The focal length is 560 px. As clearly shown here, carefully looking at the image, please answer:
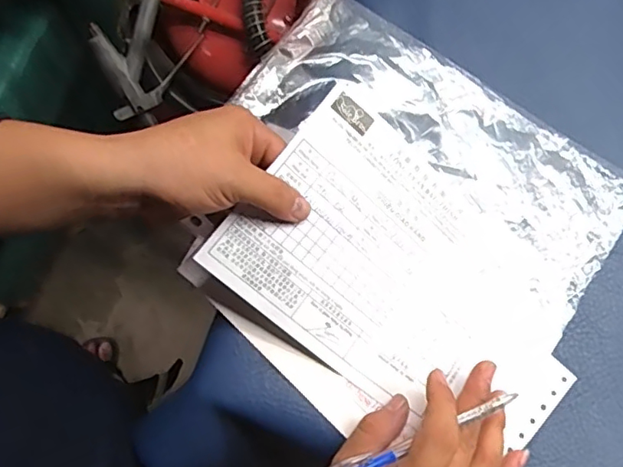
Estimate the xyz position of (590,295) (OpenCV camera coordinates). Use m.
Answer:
(0.204, 0.045, 0.402)

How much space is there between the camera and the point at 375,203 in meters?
0.388

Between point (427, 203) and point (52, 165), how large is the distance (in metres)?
0.243

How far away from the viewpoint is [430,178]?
403 millimetres

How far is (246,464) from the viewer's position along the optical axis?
0.413 m

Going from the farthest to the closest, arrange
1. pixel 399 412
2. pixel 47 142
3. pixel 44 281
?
pixel 44 281 → pixel 399 412 → pixel 47 142

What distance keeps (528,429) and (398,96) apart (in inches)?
10.35

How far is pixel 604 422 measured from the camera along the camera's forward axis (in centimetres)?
37.8

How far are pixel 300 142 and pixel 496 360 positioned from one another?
0.204 meters

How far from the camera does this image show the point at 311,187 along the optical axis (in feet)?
1.227

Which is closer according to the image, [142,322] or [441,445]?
[441,445]

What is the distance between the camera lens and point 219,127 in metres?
0.339

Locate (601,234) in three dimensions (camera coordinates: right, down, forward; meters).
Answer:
(0.218, 0.001, 0.412)

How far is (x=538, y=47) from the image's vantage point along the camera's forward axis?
0.485 m

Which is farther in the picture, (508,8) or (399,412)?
(508,8)

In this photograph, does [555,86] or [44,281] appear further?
[44,281]

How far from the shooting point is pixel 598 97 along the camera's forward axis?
0.466 metres

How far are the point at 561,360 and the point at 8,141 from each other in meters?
0.378

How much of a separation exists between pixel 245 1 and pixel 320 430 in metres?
0.589

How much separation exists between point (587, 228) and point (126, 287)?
1078 millimetres

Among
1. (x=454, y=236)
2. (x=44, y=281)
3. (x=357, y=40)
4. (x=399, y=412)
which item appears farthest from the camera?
(x=44, y=281)

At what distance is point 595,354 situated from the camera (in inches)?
15.40

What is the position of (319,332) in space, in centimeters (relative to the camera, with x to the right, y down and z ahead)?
(0.5, 6.6, 37.3)
